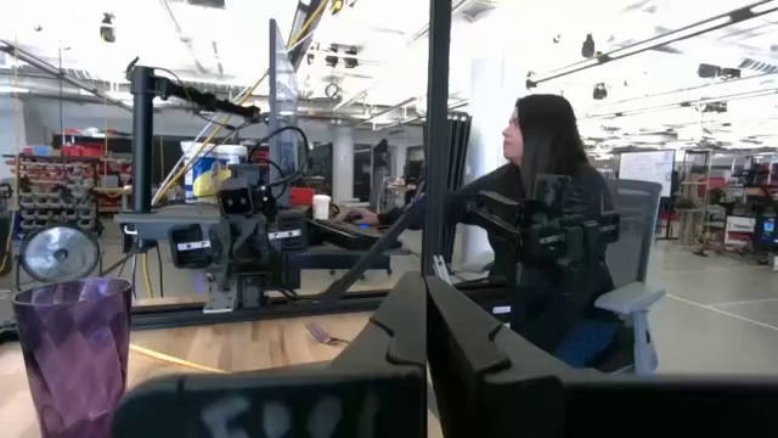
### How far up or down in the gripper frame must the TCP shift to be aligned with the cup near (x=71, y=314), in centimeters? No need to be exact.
12 down

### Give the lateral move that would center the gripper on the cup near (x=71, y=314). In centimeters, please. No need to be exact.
27 left

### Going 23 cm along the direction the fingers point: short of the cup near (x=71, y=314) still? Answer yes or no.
No.

